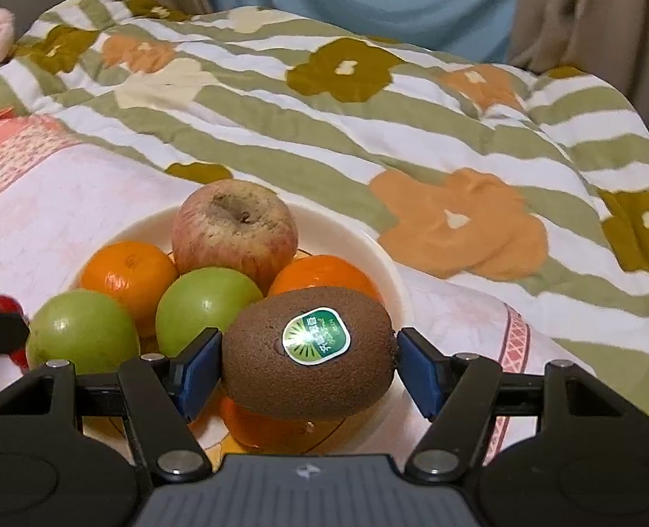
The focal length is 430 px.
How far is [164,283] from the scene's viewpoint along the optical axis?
0.217 m

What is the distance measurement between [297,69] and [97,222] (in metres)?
0.728

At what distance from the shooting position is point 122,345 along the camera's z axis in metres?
0.169

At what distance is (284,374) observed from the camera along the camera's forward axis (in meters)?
0.122

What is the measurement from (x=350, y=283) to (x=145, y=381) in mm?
133

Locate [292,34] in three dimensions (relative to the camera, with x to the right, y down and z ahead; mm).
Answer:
(-79, -590, 1007)

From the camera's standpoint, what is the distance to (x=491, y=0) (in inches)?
42.78

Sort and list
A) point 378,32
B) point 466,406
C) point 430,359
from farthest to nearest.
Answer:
point 378,32 → point 430,359 → point 466,406

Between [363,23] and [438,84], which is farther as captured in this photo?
[363,23]

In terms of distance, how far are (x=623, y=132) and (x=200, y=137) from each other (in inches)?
33.56

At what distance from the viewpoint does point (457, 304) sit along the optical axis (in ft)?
0.879

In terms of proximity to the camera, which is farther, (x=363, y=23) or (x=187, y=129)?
(x=363, y=23)

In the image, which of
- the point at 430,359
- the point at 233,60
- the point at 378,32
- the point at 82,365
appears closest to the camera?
the point at 430,359

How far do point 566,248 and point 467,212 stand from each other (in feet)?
0.513

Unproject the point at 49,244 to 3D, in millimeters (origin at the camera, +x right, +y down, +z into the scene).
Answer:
(-214, -12, 290)

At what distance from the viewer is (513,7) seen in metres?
1.071

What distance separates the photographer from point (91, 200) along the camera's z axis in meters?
0.330

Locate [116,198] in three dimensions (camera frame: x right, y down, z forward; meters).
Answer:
(-0.173, -0.053, 0.331)

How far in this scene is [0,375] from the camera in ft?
0.684

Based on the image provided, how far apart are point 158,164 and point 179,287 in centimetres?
59.0

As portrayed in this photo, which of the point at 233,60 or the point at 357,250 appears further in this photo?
the point at 233,60

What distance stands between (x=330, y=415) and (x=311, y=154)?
0.603 meters

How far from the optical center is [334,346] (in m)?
0.124
